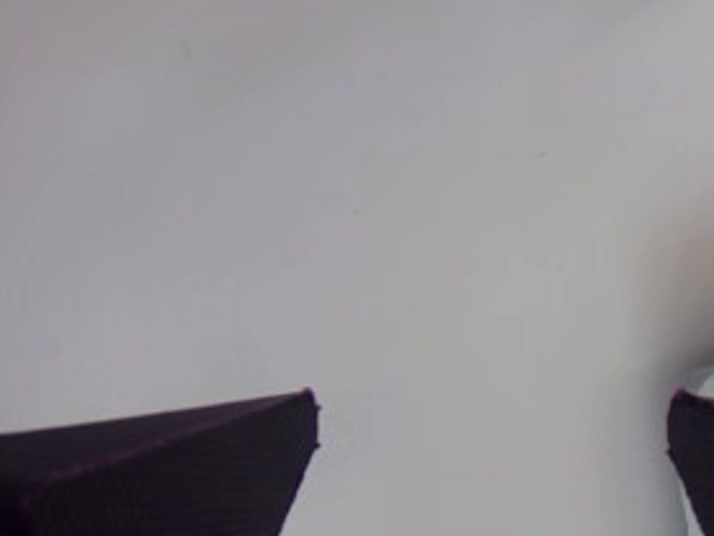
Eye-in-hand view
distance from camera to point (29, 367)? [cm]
16.3
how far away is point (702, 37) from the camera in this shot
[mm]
246
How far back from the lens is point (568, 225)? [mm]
209
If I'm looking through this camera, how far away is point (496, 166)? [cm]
20.6
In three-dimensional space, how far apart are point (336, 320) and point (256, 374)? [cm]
3.1
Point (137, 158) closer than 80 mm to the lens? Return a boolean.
False
